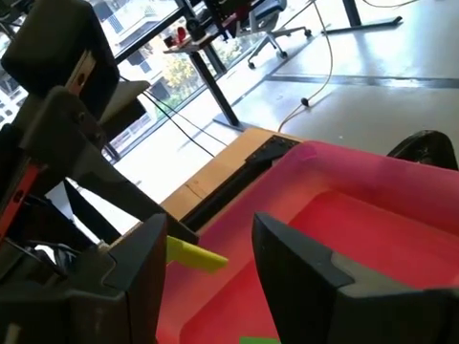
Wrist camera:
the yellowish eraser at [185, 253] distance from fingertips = 3 cm
